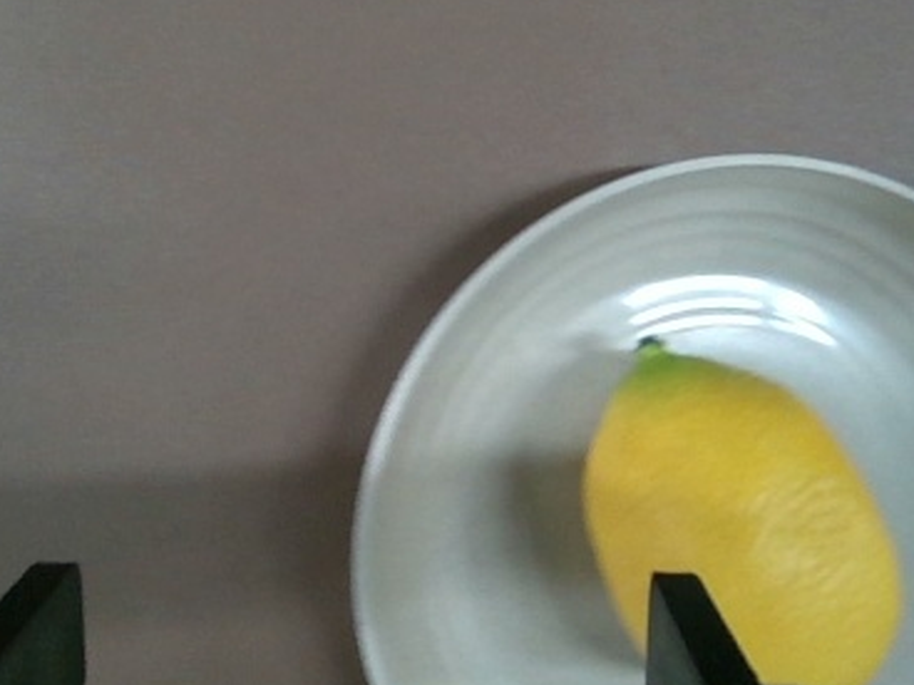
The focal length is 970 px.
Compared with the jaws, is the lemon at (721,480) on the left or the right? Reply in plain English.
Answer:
With the gripper as reference, the lemon at (721,480) sits to the right.
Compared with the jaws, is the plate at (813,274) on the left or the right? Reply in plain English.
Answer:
With the gripper as reference, the plate at (813,274) sits to the right.
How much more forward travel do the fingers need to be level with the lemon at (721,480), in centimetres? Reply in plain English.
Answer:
The approach-axis offset between the TCP and the lemon at (721,480) is 4.5cm.
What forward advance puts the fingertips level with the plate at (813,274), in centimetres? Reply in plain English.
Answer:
The axial distance from the jaws to the plate at (813,274) is 9.3cm.
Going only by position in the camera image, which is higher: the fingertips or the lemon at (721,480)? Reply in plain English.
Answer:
In the camera image, the lemon at (721,480) appears higher than the fingertips.
